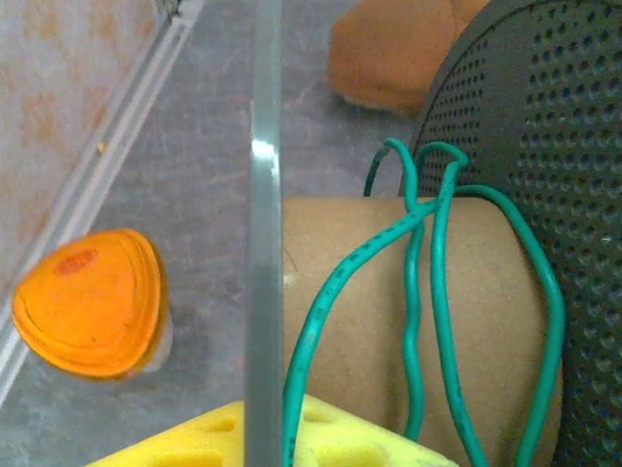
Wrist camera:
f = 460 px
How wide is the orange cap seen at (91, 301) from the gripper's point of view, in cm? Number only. 9.2
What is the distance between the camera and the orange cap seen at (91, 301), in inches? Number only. 10.9
